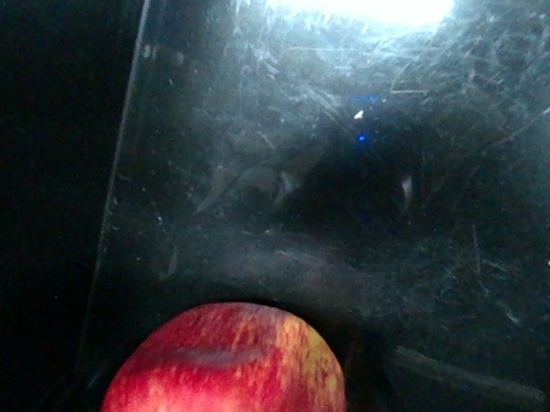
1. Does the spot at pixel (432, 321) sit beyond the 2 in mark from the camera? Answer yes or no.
Yes
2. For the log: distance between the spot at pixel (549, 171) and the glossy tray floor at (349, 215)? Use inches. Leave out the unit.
2.2
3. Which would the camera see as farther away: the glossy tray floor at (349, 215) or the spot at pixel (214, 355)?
glossy tray floor at (349, 215)
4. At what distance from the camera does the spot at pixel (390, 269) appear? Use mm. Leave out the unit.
144
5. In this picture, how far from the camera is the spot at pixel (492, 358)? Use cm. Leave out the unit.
14.5
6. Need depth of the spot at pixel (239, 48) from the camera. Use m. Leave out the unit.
0.135
